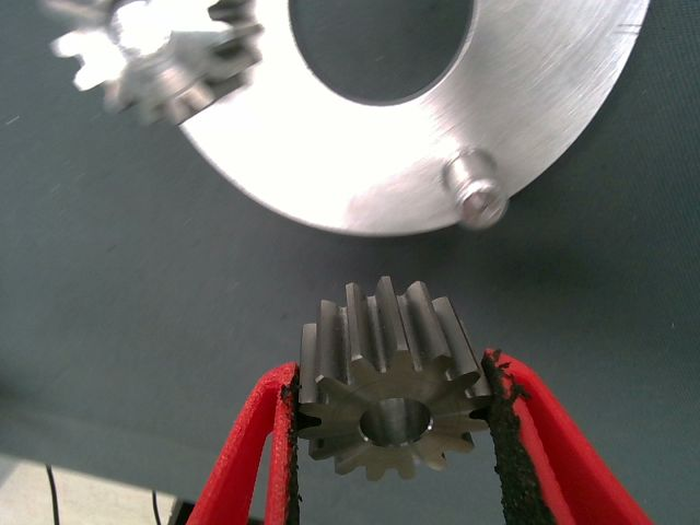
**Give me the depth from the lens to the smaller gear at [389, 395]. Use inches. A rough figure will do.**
Roughly 3 in.

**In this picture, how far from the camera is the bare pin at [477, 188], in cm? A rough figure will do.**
Roughly 11 cm.

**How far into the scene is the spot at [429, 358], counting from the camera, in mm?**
Roughly 80 mm.

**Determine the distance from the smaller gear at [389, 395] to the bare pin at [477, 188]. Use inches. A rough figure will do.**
Roughly 2 in.

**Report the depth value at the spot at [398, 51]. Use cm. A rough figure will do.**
Roughly 12 cm.

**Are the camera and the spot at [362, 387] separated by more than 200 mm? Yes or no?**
No.

